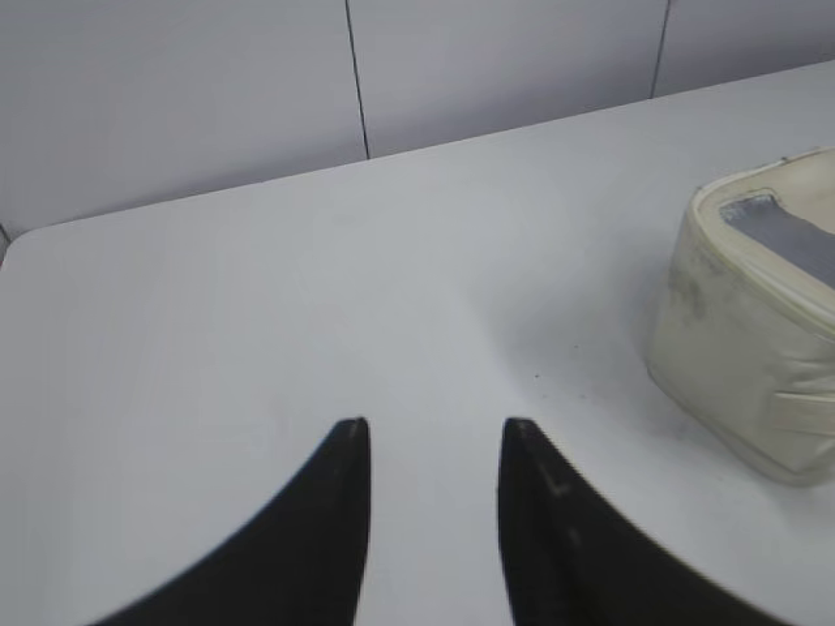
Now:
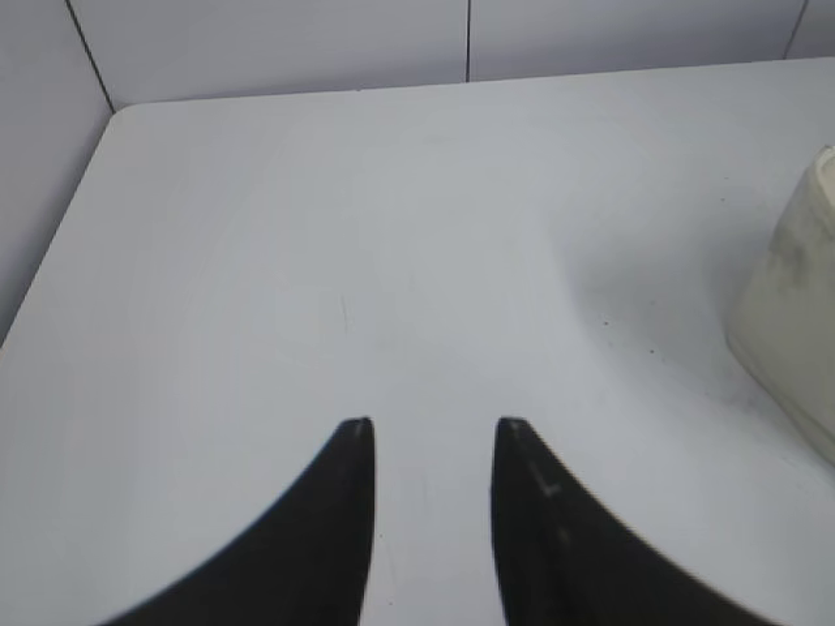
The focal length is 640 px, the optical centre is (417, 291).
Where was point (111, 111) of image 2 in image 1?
[7, 241]
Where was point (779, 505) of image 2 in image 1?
[726, 527]
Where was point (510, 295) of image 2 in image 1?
[442, 363]
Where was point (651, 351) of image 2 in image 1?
[583, 396]
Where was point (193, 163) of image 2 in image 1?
[103, 281]
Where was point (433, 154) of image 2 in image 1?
[346, 234]
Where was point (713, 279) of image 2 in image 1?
[626, 316]
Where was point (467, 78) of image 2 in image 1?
[368, 156]
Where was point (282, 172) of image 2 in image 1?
[197, 276]
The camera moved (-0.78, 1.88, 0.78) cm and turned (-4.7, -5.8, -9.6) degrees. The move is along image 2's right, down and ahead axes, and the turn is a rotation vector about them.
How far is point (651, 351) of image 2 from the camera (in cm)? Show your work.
Same point in image 1: (583, 396)
Lens distortion: small
With the camera's turn undone = (583, 396) rotated by (4.7, 5.8, 9.6) degrees = (635, 377)
Parallax in y = 377 - 351 = 26 px
Pixels from centre = 377 - 291 = 86 px
Depth = (focal length · move down - pixels from centre · move ahead) / parallax = (640 · 1.88 - 86 · 0.78) / 26 = (1203.2 - 67.08) / 26 = 1136.12 / 26 = 43.7 cm
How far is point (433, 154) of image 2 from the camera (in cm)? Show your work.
Same point in image 1: (346, 234)
Lens distortion: small
With the camera's turn undone = (346, 234) rotated by (4.7, 5.8, 9.6) degrees = (425, 175)
Parallax in y = 175 - 154 = 21 px
Pixels from centre = 175 - 291 = -116 px
Depth = (focal length · move down - pixels from centre · move ahead) / parallax = (640 · 1.88 - (-116) · 0.78) / 21 = (1203.2 - (-90.48)) / 21 = 1293.68 / 21 = 61.6 cm
